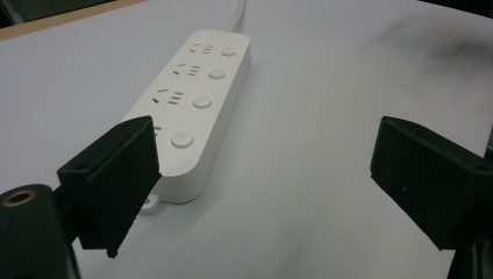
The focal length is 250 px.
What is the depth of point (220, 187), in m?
0.187
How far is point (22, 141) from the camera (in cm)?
21.6
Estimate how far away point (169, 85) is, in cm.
22.0
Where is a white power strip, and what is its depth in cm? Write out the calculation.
Pixel: (188, 98)
Edges: (137, 102), (222, 134)
Size in the image = √((222 − 137)² + (134 − 102)²) = 91 px
Real size ≈ 7.3 cm
Distance from the camera = focal length × real size ÷ size in the image = 250 × 7.3 ÷ 91 = 20.1 cm
